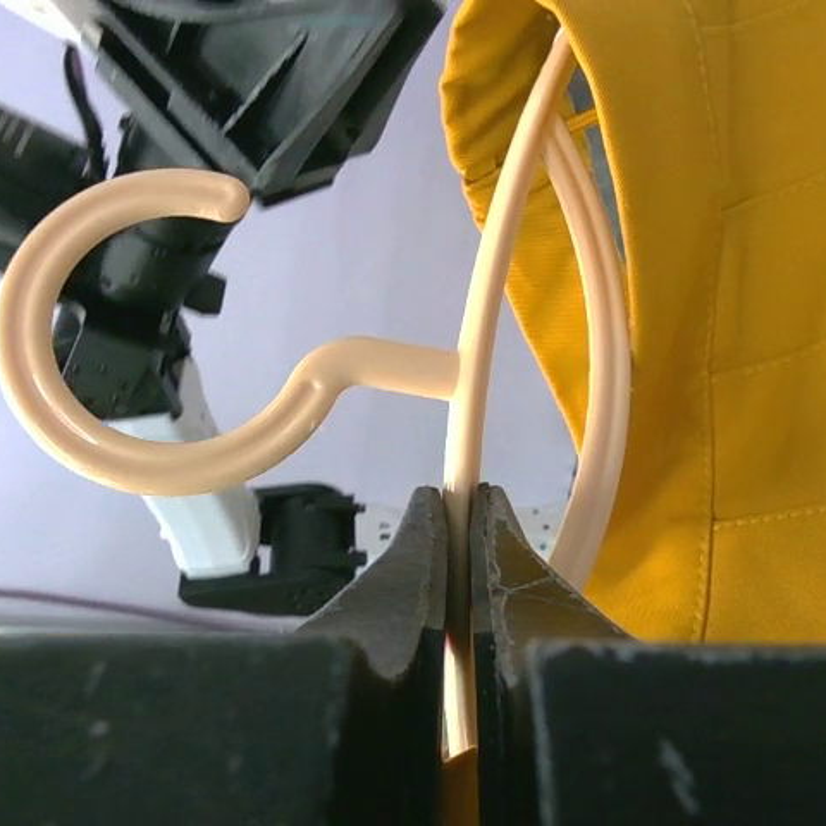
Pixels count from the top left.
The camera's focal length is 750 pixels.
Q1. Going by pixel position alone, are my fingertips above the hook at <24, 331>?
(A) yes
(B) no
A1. B

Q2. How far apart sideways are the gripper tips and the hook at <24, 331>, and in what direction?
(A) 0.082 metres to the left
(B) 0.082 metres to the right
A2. A

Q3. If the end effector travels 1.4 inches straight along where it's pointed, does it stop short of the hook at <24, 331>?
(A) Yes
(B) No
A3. B

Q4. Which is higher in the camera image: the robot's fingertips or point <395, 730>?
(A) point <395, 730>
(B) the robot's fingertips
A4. B

